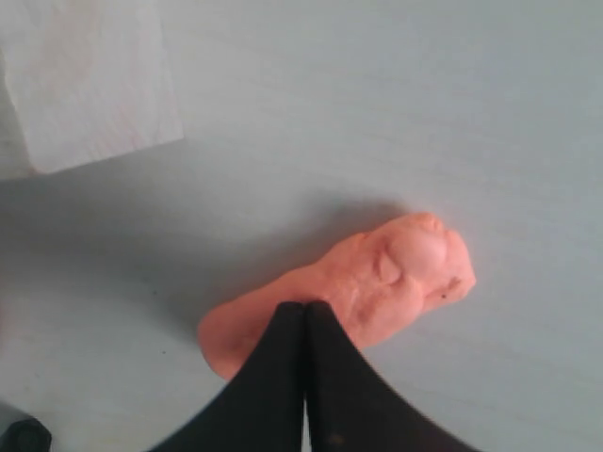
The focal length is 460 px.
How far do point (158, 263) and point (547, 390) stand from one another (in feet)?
0.41

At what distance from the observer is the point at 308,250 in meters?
0.14

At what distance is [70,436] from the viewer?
17.4cm

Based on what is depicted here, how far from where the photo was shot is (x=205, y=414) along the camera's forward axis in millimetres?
69

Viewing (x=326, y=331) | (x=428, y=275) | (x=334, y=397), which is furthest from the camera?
(x=428, y=275)

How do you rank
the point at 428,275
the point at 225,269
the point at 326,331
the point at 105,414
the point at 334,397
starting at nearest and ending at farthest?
the point at 334,397, the point at 326,331, the point at 428,275, the point at 225,269, the point at 105,414

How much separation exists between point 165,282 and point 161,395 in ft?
0.14

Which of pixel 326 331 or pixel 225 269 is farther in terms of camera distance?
pixel 225 269

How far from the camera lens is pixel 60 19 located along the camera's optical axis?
8.5cm

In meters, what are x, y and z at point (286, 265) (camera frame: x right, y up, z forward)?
(-0.004, -0.017, 0.141)

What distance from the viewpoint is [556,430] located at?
14.2cm

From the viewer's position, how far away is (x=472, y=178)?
0.13 metres

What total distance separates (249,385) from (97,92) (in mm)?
64

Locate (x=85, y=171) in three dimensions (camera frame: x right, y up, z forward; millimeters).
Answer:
(-66, 11, 143)

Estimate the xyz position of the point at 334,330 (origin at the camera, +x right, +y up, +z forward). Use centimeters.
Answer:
(0.7, -2.6, 9.9)

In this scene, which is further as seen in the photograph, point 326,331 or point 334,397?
point 326,331

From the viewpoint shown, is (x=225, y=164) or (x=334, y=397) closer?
(x=334, y=397)

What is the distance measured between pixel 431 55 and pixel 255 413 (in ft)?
0.31

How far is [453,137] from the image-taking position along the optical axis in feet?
0.41

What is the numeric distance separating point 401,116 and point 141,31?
6.9 centimetres

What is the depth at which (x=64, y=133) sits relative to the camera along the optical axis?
0.08 metres

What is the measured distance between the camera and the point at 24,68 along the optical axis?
78 millimetres

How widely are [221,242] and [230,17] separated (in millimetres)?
64
